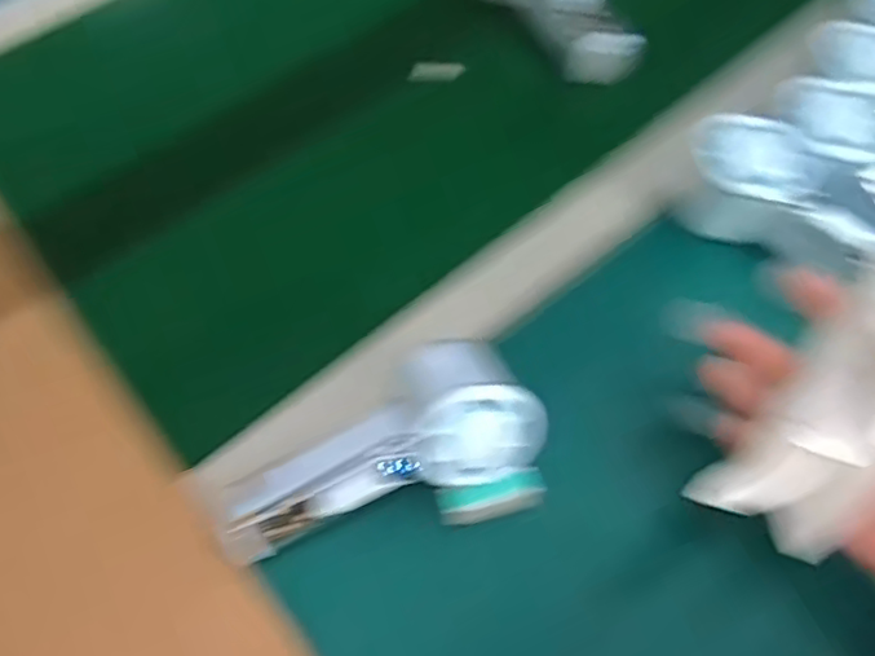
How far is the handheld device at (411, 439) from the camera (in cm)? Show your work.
Edges: (206, 504), (546, 441)
True span ≈ 17.4 cm
Span in pixels = √((546 − 206)² + (504 − 441)²) = 346 px
Focal length ≈ 740 px
Depth = focal length × true span ÷ span in pixels = 740 × 17.4 ÷ 346 = 37.2 cm
